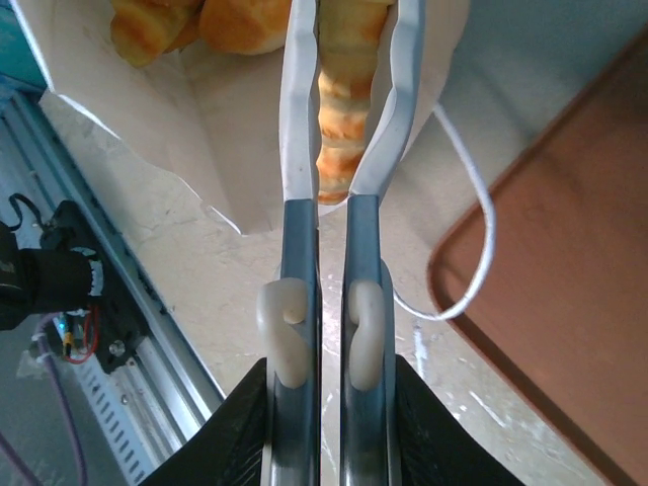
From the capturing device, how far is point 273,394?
7.8 centimetres

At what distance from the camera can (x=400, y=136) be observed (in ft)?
0.317

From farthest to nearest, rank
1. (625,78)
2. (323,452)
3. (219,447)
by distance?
1. (323,452)
2. (625,78)
3. (219,447)

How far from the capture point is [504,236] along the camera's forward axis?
23.6cm

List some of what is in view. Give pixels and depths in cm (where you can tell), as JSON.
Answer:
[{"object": "ridged roll", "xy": [339, 112], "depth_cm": 13.7}, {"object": "bag", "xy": [204, 112]}, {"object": "tray", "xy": [567, 305], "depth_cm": 21.9}]

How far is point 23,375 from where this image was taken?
0.463 metres

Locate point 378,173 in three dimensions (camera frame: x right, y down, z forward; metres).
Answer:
(0.013, -0.016, 0.094)

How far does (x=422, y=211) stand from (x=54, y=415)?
1.484ft

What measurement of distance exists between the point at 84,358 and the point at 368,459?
40.2 centimetres

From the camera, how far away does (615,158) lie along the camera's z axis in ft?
0.703

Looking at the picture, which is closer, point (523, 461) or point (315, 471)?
point (315, 471)

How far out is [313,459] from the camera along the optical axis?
0.074 metres

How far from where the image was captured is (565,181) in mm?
224

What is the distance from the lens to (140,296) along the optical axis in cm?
38.5

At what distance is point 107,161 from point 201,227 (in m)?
0.163

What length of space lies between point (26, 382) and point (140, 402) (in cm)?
19.6

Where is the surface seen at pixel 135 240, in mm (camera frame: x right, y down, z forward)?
(-189, 0, 396)

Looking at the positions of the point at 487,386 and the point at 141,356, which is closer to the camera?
the point at 487,386
